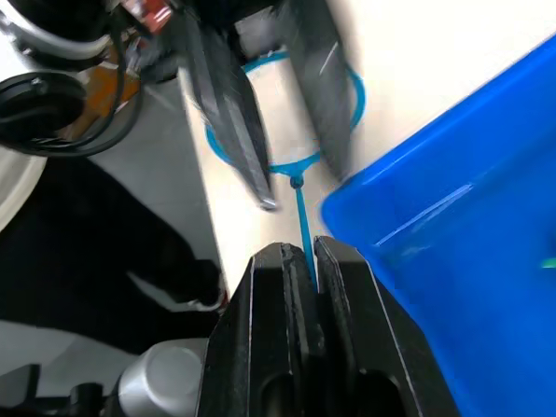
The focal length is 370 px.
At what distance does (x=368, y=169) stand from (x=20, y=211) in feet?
1.88

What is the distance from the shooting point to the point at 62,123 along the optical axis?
0.25 metres

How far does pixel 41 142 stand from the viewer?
9.69 inches

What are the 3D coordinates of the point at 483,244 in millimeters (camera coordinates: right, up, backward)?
(116, -21, -205)

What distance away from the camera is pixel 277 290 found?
6.8cm

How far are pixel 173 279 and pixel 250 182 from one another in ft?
2.83

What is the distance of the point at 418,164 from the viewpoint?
194 mm

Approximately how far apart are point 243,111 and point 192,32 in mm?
38

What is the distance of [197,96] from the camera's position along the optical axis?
0.369 ft

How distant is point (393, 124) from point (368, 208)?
4.97 inches

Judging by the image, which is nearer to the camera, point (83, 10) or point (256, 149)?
point (256, 149)

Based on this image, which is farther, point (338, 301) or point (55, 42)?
point (55, 42)

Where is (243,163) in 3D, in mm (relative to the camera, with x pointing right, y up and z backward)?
(-10, 13, -106)

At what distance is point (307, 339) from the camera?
64 millimetres

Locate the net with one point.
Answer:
(284, 111)

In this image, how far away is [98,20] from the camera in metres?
0.22

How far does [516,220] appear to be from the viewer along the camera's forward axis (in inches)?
8.00

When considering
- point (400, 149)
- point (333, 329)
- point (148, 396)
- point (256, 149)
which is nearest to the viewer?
point (333, 329)
